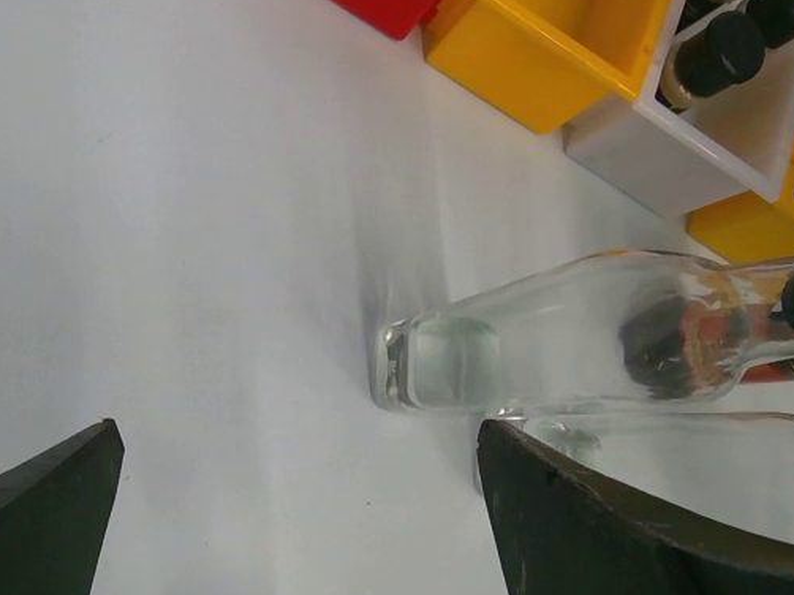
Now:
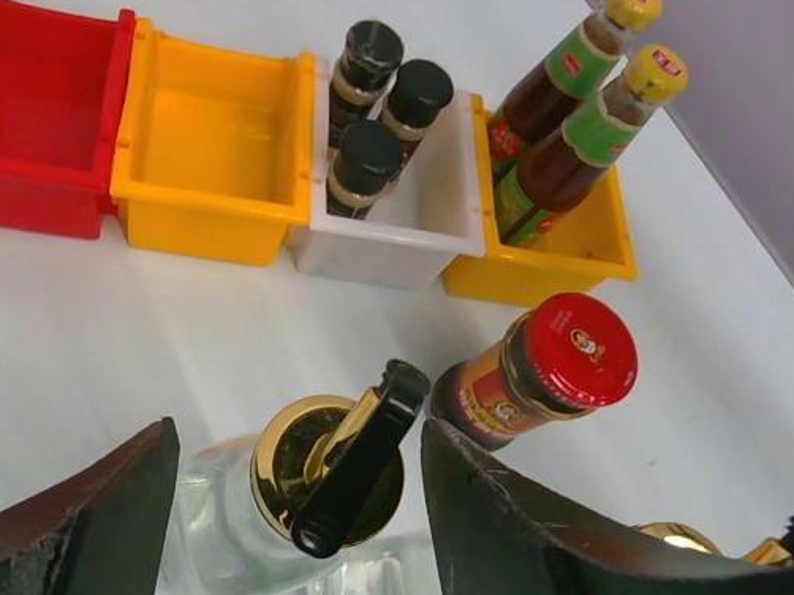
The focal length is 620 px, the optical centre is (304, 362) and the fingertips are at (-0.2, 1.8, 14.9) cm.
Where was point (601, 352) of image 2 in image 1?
out of view
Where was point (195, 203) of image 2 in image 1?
[540, 33]
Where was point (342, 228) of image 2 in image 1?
[662, 120]
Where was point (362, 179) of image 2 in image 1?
[706, 76]
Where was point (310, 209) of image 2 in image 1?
[641, 87]
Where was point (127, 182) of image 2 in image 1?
out of view
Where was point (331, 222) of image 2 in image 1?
[655, 109]
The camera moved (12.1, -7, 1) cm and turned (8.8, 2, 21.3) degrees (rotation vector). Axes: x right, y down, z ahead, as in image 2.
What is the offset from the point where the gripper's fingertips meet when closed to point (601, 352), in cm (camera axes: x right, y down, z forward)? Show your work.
Same point in image 1: out of view, so can't triangulate
Estimated depth ≈ 32.9 cm
Right of the camera ≈ 15.9 cm
Down from the camera ≈ -0.6 cm
Offset = (right, down, depth) - fingertips = (15.9, -0.6, 32.9) - (-0.2, 1.8, 14.9) = (16.1, -2.4, 18.0) cm
If I closed now, would that point be between the fingertips? no
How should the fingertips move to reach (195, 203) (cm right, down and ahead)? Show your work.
Same point in image 1: (540, 33)
Lens distortion: small
Without the rotation = (540, 33) rotated by (-8.8, -2, -21.3) degrees = (393, 94)
Shift in x = 393 - 195 = 198 px
Pixels from centre = 393 - 304 = 89 px
Depth = (focal length * move right - pixels from centre * move ahead) / shift = (620 * 12.1 - 89 * 1) / 198 = (7502 - 89) / 198 = 7413 / 198 = 37.4 cm
Right of the camera = (x - centre x) * depth / focal length = (195 - 304) * 37.4 / 620 = -6.6 cm
Down from the camera = (y - centre y) * depth / focal length = (203 - 362) * 37.4 / 620 = -9.6 cm
Offset = (right, down, depth) - fingertips = (-6.6, -9.6, 37.4) - (-0.2, 1.8, 14.9) = (-6.4, -11.4, 22.5) cm
If I closed now, would that point be between the fingertips? no
